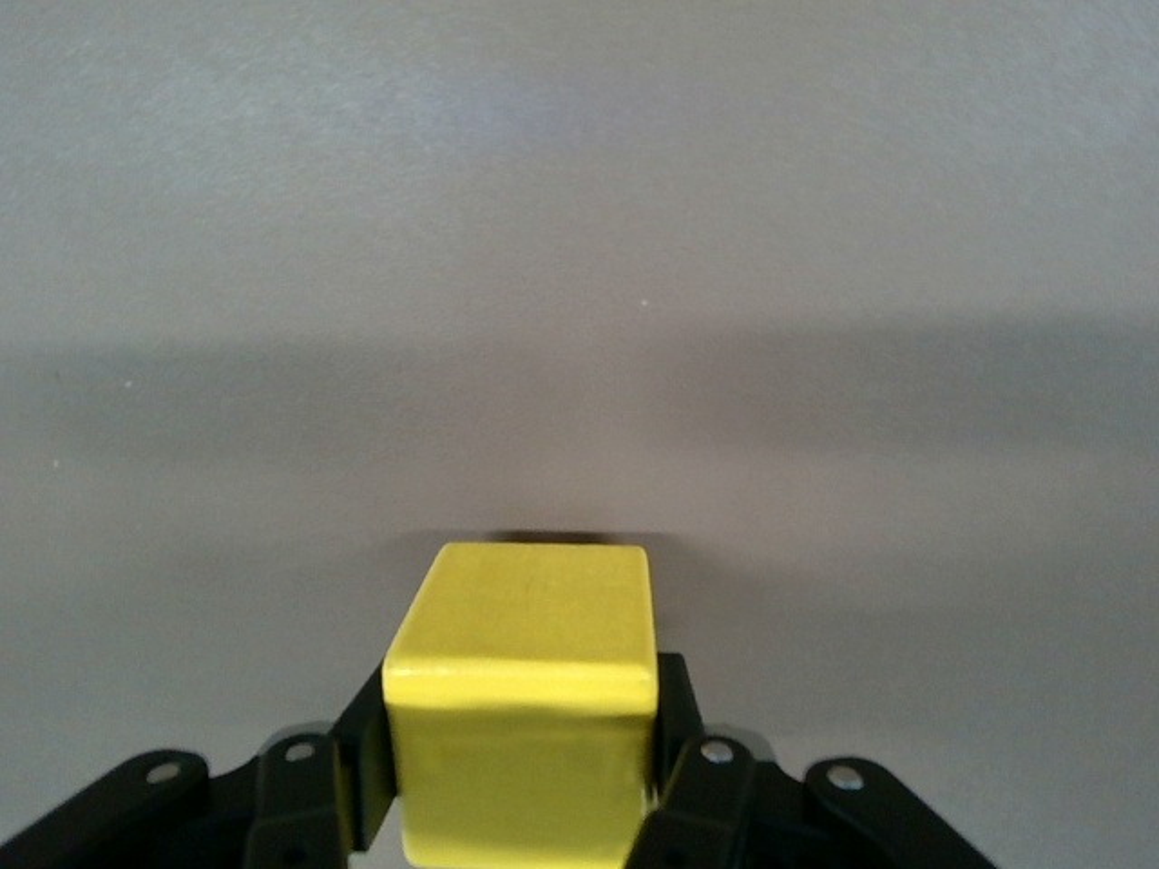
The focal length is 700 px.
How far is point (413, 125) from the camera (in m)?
0.16
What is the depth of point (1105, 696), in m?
0.18
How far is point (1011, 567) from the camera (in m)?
0.18
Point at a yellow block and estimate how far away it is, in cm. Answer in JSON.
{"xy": [520, 659], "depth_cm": 12.8}
